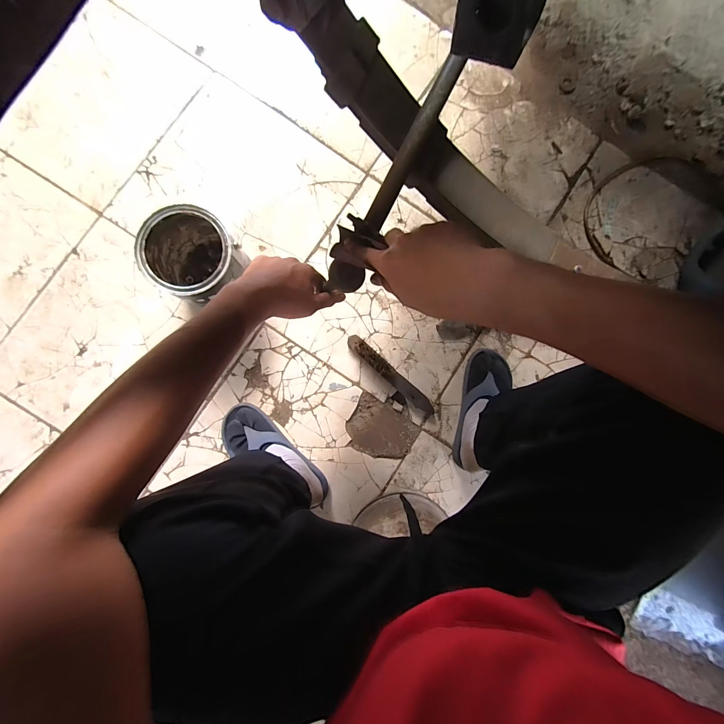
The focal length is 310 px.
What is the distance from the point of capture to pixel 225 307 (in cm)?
28.2

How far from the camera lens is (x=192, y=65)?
0.658 m

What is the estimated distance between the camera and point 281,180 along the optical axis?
0.674 m

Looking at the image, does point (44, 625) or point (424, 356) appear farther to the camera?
point (424, 356)

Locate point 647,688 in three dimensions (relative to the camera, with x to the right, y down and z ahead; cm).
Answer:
(16.2, 18.5, 17.5)

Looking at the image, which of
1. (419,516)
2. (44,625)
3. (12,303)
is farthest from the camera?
(12,303)

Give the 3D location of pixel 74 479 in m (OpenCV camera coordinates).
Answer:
(-0.157, 0.064, 0.169)

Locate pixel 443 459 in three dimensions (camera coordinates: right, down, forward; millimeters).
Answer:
(171, 206, 649)

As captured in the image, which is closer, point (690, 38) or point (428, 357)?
point (428, 357)

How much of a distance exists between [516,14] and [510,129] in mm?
630

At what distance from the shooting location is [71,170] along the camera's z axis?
635 mm

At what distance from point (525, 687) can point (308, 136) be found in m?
0.885

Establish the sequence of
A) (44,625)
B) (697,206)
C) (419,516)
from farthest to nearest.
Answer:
1. (697,206)
2. (419,516)
3. (44,625)

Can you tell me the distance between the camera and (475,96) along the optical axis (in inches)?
27.68

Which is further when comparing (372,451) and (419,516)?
(372,451)

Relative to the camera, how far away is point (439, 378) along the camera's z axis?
0.672 m

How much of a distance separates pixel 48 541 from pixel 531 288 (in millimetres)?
302

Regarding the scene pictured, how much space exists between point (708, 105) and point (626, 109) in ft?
0.642

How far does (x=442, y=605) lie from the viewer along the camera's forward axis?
306 millimetres

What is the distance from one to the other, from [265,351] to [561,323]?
565mm

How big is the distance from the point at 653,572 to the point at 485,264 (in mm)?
304

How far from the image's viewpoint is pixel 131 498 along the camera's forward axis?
0.645ft

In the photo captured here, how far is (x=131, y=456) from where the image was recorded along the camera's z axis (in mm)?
190
